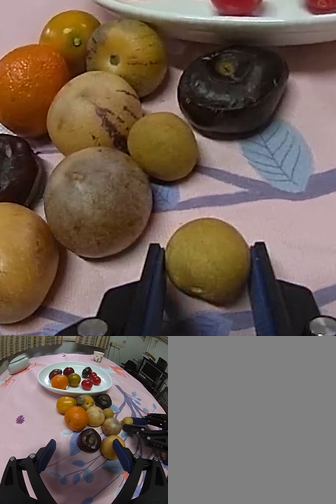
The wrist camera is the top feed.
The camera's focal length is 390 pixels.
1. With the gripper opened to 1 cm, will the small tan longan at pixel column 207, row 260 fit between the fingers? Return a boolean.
false
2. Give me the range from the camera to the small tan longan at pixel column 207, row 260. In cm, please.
~10.7 cm
